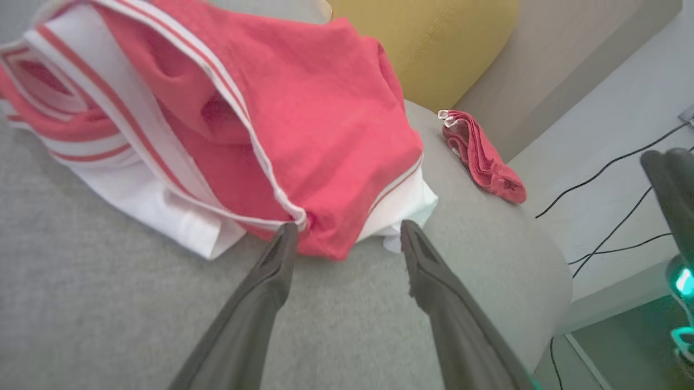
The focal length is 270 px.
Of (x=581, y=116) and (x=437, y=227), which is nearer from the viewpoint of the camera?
(x=437, y=227)

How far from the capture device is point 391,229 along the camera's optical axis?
0.188 m

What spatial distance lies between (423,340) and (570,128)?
3.542 feet

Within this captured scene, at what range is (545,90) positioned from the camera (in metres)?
0.693

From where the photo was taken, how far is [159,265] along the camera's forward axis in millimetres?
123

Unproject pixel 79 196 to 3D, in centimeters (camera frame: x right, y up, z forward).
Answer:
(-12.7, 0.4, 12.1)

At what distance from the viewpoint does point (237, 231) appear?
13.6 centimetres

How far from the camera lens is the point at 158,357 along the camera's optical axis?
10.5cm

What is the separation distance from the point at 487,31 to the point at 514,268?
0.654 m

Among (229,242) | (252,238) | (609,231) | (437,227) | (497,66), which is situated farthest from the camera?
(609,231)

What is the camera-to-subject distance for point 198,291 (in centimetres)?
12.6

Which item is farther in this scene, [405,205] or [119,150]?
[405,205]

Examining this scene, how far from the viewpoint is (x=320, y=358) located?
141 mm

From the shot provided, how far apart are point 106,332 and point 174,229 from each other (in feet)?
0.154

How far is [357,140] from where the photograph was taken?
161 mm

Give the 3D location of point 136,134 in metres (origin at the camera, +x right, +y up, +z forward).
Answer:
(-0.086, 0.029, 0.105)

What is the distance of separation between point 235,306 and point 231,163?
0.081m

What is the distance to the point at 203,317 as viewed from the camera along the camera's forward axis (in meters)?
0.121

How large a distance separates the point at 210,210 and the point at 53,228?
0.213ft

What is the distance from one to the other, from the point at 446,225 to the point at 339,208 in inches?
7.44

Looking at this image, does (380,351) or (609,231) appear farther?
(609,231)

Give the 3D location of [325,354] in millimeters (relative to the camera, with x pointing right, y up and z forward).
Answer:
(-11, -81, 144)

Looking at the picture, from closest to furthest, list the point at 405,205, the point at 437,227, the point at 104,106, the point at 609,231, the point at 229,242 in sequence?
the point at 104,106
the point at 229,242
the point at 405,205
the point at 437,227
the point at 609,231
